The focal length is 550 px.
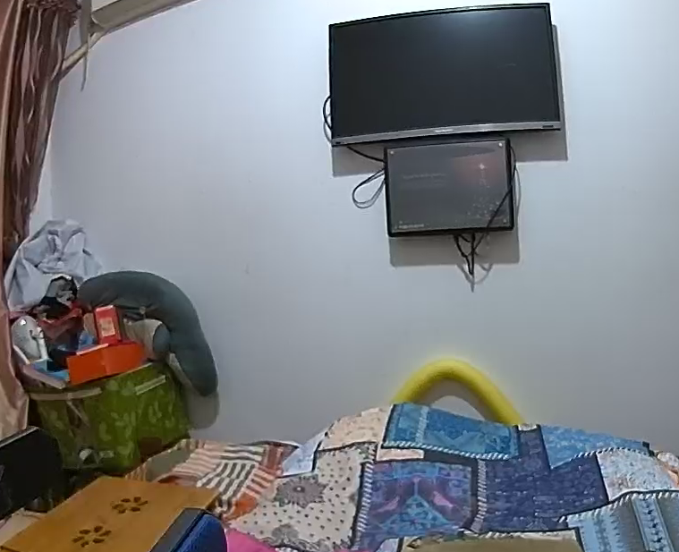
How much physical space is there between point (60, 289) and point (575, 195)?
1902 millimetres

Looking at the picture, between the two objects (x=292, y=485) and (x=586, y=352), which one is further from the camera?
(x=586, y=352)

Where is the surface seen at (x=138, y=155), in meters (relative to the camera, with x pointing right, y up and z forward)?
(-0.808, 0.491, 2.067)

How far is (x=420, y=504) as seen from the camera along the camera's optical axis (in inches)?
32.17

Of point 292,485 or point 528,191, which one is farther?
point 528,191

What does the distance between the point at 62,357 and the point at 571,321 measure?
1.698m

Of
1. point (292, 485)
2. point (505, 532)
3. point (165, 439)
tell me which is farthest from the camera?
point (165, 439)

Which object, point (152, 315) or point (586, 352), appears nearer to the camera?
point (586, 352)

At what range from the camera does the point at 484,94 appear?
1.600 metres

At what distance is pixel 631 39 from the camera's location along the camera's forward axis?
150.5cm

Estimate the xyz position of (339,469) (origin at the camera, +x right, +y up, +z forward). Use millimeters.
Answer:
(-7, -339, 940)

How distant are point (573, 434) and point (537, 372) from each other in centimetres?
80.2

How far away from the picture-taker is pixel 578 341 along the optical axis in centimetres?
161.7

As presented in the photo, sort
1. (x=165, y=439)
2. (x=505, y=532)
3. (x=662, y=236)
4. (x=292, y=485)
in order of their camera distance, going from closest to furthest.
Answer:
(x=505, y=532) → (x=292, y=485) → (x=662, y=236) → (x=165, y=439)

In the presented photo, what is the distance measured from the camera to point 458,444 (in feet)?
3.123

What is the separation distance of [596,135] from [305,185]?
37.64 inches

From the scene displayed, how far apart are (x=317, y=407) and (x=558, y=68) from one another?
4.525 feet

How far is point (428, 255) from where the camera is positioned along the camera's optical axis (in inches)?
68.80

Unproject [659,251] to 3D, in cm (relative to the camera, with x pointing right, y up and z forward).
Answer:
(98.5, 10.4, 152.1)

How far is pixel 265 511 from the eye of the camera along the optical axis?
85.5cm

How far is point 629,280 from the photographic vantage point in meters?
1.557

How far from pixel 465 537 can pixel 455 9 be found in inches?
61.19

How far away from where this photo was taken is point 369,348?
1823mm
